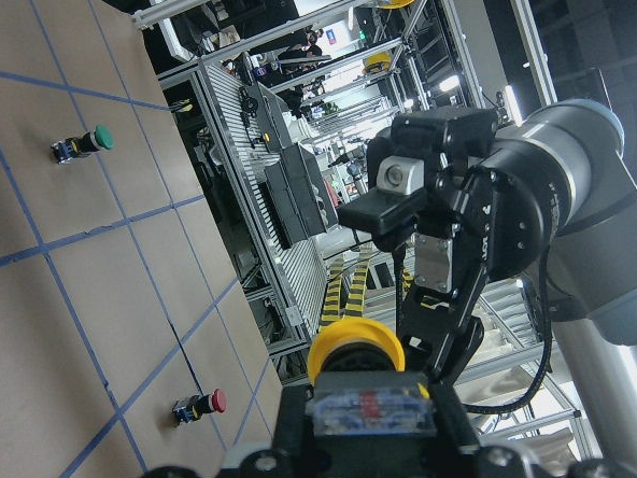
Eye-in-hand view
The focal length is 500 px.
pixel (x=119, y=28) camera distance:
117.7 cm
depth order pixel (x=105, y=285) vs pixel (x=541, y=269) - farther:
pixel (x=105, y=285)
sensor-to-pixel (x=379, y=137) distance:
31.9 cm
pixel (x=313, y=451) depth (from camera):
13.1 cm
